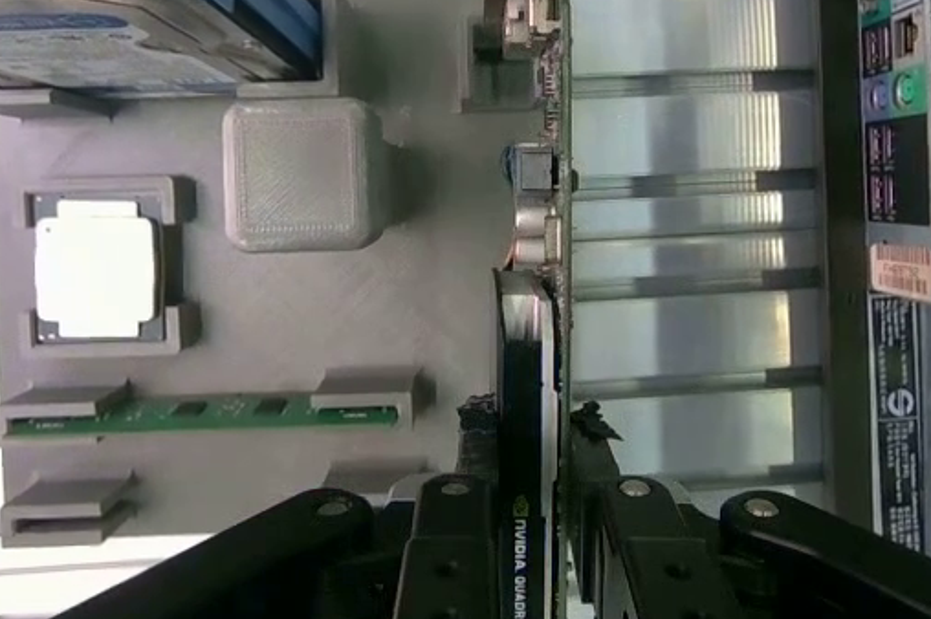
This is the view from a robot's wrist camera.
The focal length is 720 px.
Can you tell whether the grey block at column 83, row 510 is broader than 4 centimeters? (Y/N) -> N.
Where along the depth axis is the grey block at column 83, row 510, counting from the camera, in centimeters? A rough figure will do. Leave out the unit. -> 25
